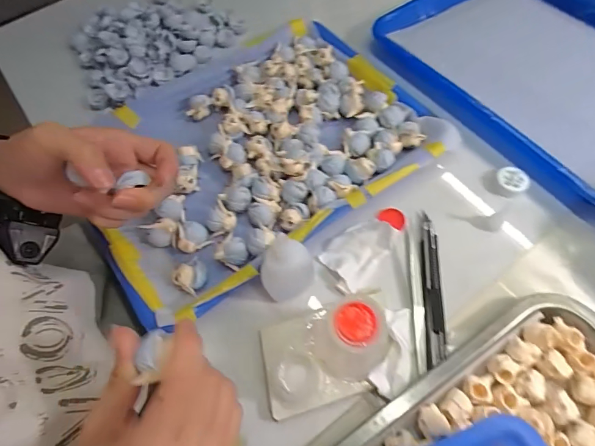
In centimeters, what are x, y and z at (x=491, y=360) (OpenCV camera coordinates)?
(14.7, 10.5, 28.9)

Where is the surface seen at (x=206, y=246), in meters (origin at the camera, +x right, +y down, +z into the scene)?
(-0.084, 0.022, 0.354)

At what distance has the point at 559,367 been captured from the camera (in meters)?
0.282

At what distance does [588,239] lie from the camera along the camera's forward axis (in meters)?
0.348

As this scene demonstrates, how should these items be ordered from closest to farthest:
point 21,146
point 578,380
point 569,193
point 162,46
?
point 21,146
point 578,380
point 569,193
point 162,46

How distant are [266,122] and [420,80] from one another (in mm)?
181

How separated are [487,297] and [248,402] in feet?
0.711

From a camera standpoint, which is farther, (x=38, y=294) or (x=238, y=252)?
(x=238, y=252)

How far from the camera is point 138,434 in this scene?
0.178 metres

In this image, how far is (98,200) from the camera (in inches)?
10.14

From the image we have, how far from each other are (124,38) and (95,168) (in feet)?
1.008

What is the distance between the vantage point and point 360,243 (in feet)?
1.126

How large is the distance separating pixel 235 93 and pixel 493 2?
0.364 meters

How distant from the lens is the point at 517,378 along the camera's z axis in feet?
0.923

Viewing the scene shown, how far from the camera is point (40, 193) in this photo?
264 millimetres

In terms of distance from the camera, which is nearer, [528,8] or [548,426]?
[548,426]

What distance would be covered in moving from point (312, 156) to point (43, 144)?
21.6 cm

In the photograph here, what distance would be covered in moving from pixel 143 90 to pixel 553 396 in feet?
1.583

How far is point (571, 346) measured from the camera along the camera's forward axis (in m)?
0.288

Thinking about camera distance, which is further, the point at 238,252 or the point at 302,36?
the point at 302,36

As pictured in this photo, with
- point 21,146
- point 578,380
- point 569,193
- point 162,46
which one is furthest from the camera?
point 162,46

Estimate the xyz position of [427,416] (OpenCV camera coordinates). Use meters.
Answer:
(0.092, 0.137, 0.269)

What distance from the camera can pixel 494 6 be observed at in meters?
0.495
